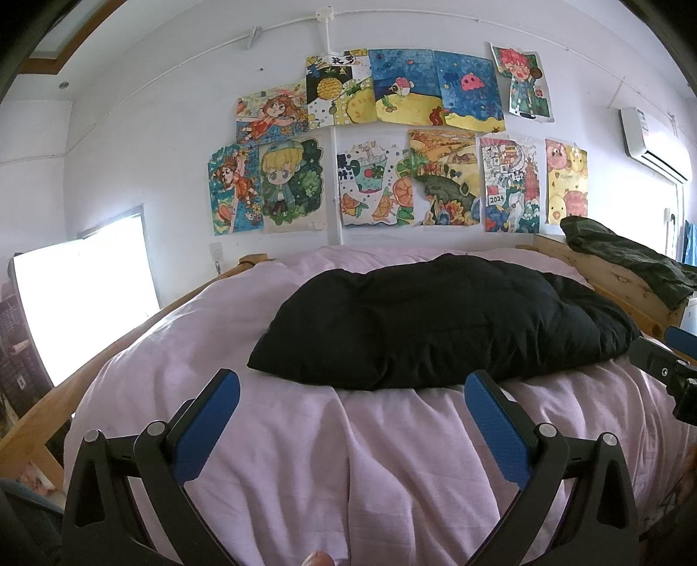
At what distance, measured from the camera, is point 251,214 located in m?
0.981

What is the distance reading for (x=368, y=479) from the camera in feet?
0.587

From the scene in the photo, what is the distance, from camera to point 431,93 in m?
0.769

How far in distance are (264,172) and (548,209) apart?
118.7 centimetres

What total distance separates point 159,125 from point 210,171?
477 mm

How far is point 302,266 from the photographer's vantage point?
2.454 feet

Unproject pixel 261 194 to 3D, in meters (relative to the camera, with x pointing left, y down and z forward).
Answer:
(0.345, -0.376, 0.949)

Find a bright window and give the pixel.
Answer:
[82,296]

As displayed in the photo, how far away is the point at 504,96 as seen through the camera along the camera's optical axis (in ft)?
2.379

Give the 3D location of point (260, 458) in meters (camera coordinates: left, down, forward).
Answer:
(0.082, 0.153, 0.199)

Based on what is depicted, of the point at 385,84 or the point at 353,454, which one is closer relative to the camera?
the point at 353,454

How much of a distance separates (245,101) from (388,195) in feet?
2.337

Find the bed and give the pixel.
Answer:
(304, 456)

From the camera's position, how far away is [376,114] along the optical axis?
821 mm

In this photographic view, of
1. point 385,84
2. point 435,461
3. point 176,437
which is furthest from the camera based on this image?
point 385,84

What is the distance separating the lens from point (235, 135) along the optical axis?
88.1cm

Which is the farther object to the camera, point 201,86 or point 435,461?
point 201,86

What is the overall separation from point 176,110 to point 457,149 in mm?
1276

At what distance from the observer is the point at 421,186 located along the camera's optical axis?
0.912 meters
